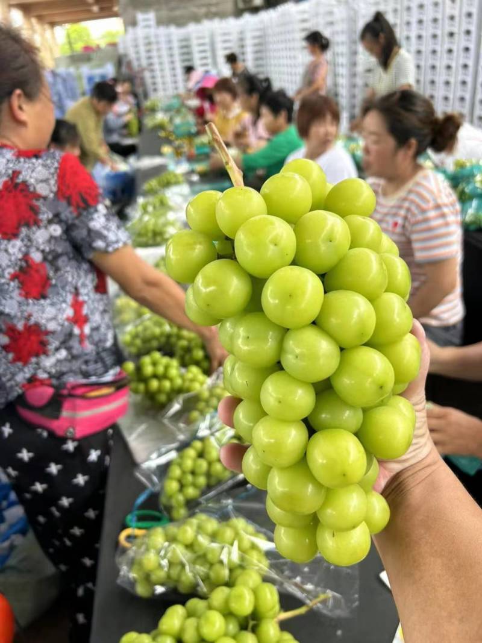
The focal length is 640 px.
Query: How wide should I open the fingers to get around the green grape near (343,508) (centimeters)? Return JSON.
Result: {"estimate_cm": 2.8}
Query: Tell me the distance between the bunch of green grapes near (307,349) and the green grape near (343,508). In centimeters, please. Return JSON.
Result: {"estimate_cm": 8.7}
